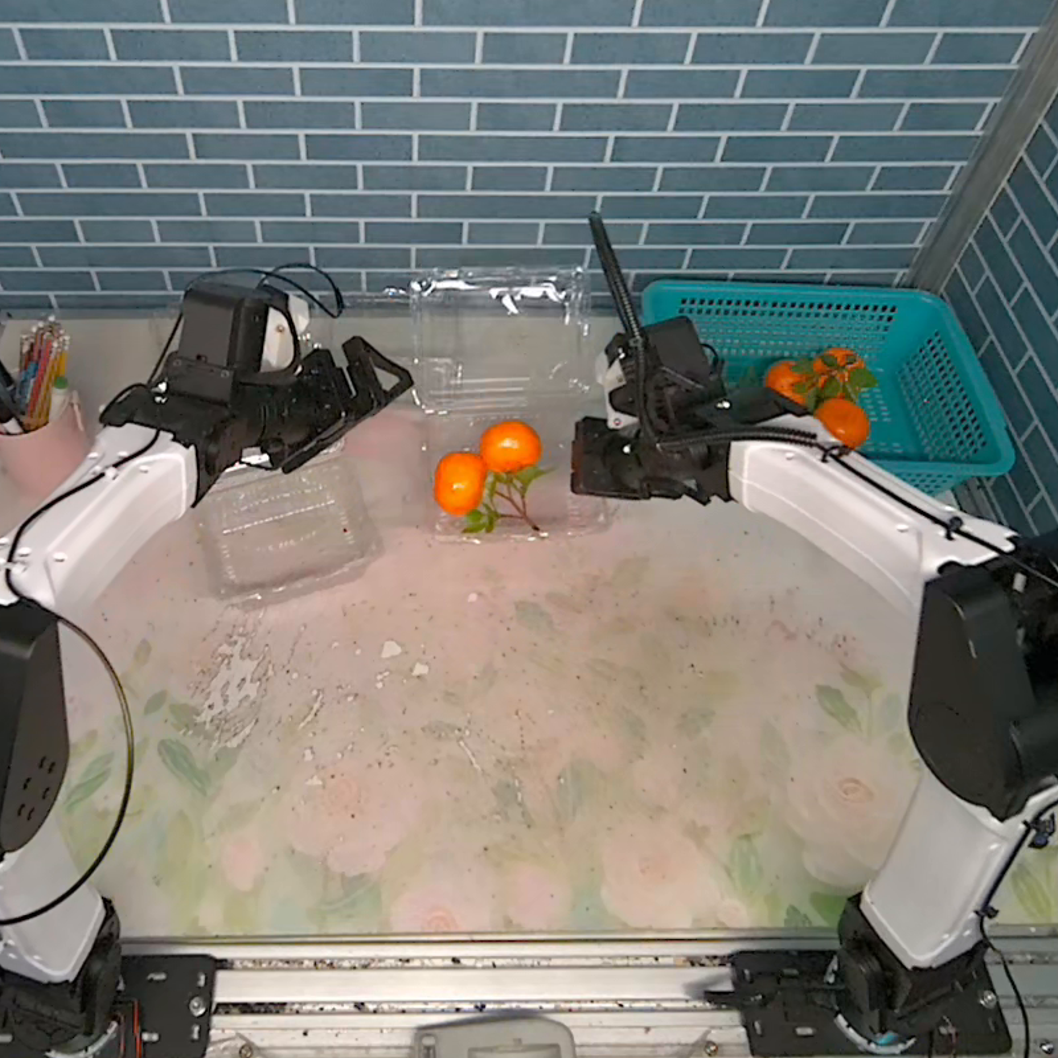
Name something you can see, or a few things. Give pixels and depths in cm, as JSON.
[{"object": "pens in cup", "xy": [19, 400], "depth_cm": 100.1}, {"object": "pink pen cup", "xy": [25, 458], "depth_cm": 100.9}]
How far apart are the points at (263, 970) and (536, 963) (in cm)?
21.9
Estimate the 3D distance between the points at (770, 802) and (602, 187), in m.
0.661
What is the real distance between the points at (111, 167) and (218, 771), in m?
0.658
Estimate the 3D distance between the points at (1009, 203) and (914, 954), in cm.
80.9
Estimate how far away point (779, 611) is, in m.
0.974
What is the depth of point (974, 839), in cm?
54.8
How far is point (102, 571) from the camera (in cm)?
56.0
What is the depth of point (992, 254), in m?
1.107
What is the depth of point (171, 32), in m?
0.975
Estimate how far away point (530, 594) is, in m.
0.991
